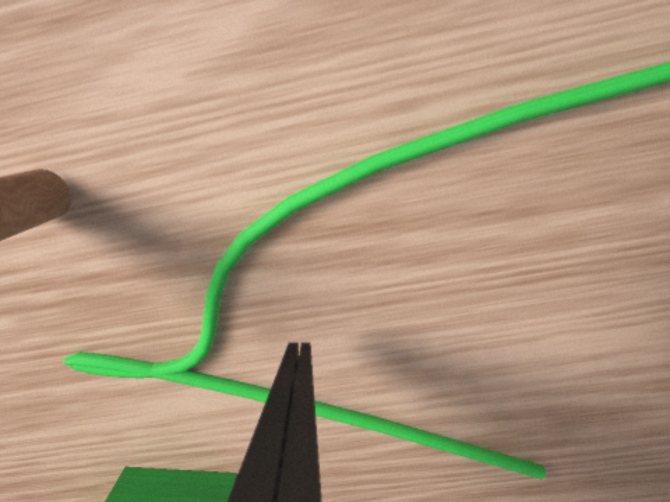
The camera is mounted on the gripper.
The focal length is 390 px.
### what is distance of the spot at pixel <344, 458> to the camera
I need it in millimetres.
197 millimetres.

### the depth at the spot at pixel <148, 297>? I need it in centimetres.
16.5 centimetres.

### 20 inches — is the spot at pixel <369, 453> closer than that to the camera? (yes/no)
Yes.

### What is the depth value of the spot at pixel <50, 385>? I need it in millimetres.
182 millimetres.

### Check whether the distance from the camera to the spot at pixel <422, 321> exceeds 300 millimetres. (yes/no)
No.

